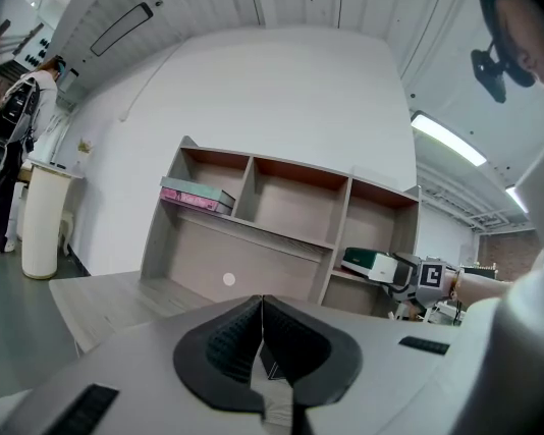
For the spot at (384, 192) and the spot at (260, 140), which is farther from the camera? The spot at (260, 140).
Is the spot at (214, 97) or is the spot at (376, 136) the farther one from the camera? The spot at (214, 97).
Tell me the distance from the viewpoint to the spot at (292, 166). Approx. 46.6 centimeters.
